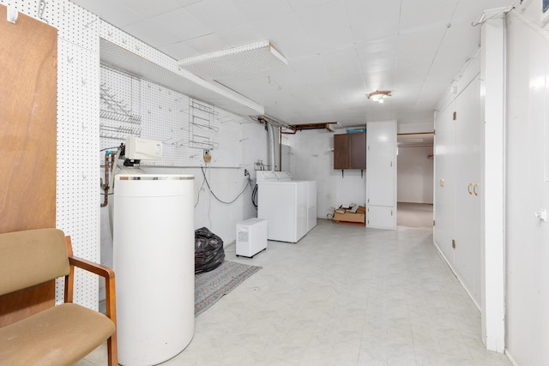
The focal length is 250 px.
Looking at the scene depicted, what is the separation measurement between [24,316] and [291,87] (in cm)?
325

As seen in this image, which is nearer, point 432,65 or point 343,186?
point 432,65

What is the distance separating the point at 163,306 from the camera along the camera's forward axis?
5.23 feet

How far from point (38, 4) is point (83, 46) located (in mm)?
284

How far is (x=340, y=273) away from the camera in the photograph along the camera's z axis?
3102mm

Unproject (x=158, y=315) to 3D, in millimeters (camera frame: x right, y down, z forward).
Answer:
(-735, 836, 1579)

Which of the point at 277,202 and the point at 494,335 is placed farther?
the point at 277,202

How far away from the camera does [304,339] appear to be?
1.86 m

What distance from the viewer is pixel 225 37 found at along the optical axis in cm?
210

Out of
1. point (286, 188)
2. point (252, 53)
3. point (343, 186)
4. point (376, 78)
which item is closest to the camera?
point (252, 53)

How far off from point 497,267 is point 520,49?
4.63ft

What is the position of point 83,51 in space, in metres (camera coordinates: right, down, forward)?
(-1.34, -0.93, 1.75)

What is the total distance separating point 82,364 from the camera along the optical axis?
161cm

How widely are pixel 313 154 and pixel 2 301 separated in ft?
19.8

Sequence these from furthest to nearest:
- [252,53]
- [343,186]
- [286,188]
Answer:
1. [343,186]
2. [286,188]
3. [252,53]

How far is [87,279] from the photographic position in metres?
1.80

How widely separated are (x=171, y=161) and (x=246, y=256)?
66.5 inches

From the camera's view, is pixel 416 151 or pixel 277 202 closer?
pixel 277 202

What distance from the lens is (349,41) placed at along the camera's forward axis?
2164mm

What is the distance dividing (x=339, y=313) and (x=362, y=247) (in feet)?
7.13

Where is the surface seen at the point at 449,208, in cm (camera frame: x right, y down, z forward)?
(226, 33, 323)

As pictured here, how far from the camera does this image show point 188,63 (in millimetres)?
2512

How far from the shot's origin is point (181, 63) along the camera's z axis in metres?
2.54
